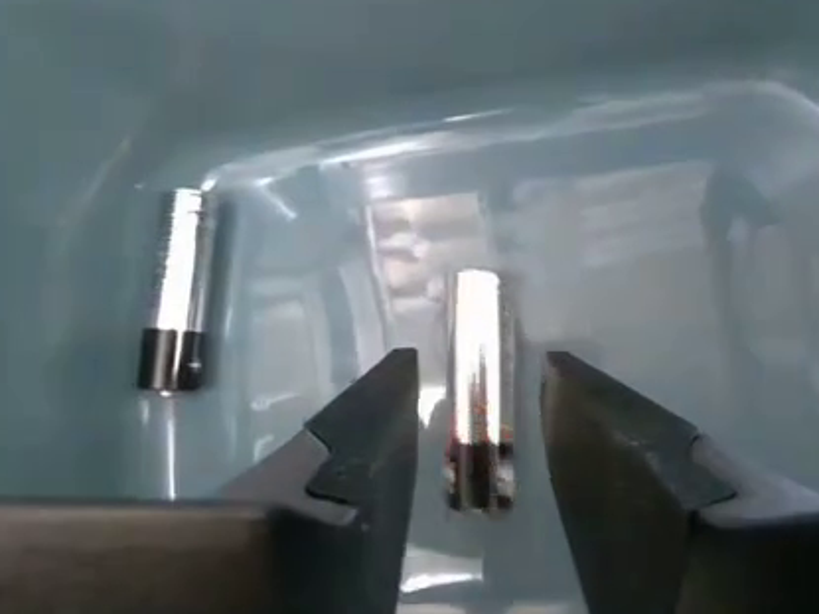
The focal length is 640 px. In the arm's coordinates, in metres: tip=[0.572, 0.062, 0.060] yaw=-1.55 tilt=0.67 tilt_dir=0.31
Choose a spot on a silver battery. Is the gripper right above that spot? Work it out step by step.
Silver battery: at (474, 383)
Spot straight below the gripper: (487, 386)
Offset right in the picture ≈ -0.003 m
Offset up in the picture ≈ 0.001 m
Picture right, in the arm's axes = (cos(yaw), sin(yaw)) = (cos(-1.55), sin(-1.55)) = (0.021, -1.000)
Picture up, in the arm's axes = (-sin(yaw), cos(yaw)) = (1.000, 0.021)
Move = offset right × picture right + offset up × picture up = -0.003 × (0.021, -1.000) + 0.001 × (1.000, 0.021) = (0.001, 0.003) m
Target = tip + move = (0.572, 0.062) + (0.001, 0.003) = (0.573, 0.065) m
Length of the move = √(0.001² + 0.003²) = 0.003 m
Lined up (within 0.02 m)? 0.003 < 0.02, so yes
